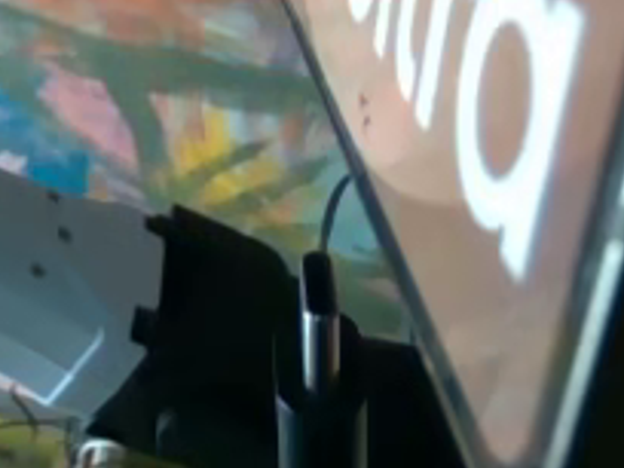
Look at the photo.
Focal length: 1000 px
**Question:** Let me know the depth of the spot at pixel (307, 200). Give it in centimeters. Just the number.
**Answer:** 130.5

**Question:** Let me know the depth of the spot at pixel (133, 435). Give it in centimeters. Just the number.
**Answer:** 33.6

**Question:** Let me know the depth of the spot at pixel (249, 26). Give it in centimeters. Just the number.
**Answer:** 103.7

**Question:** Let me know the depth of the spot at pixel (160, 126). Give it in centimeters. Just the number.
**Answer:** 119.8

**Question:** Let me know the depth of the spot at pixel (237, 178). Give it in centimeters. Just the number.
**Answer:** 128.0

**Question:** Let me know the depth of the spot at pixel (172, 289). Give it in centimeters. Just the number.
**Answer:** 34.2

